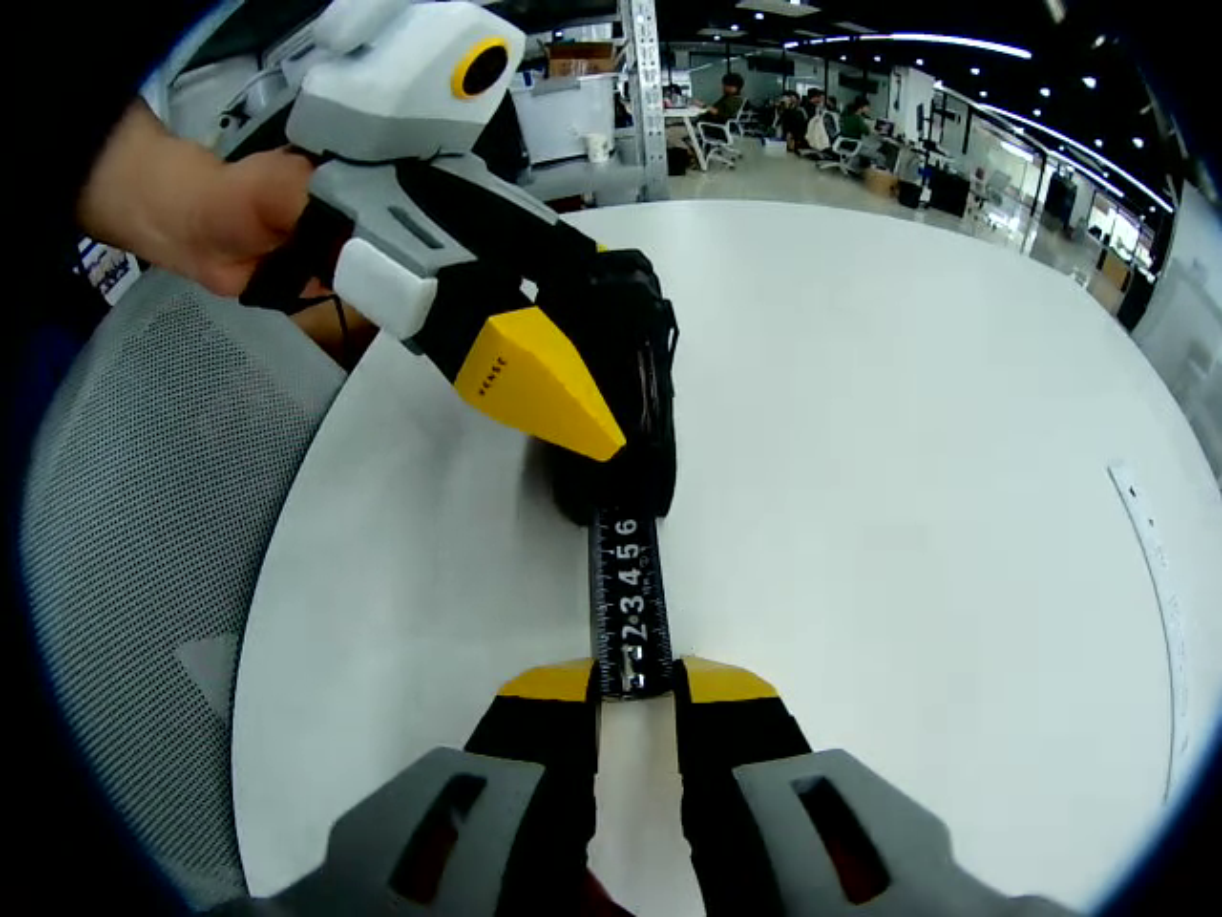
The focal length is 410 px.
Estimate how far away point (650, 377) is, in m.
0.12
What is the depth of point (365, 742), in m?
0.11
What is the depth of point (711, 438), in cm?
18.3
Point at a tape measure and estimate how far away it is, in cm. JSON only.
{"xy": [631, 631], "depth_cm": 11.7}
